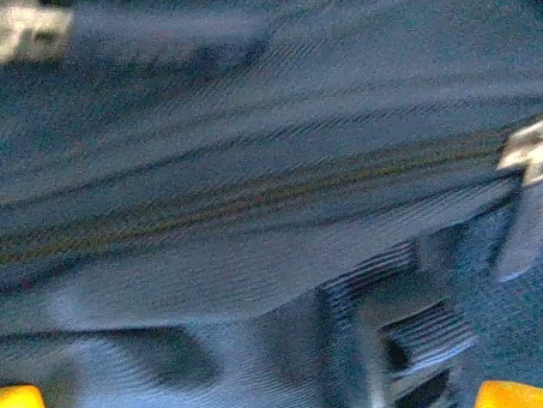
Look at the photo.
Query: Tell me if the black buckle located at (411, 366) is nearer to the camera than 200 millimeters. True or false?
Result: true
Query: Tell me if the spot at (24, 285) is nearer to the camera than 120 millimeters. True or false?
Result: true
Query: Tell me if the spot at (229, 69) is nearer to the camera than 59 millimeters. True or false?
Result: false
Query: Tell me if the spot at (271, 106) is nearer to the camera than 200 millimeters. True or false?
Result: true
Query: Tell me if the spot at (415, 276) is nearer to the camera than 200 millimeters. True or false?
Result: true
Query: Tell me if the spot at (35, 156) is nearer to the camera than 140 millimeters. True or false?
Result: true
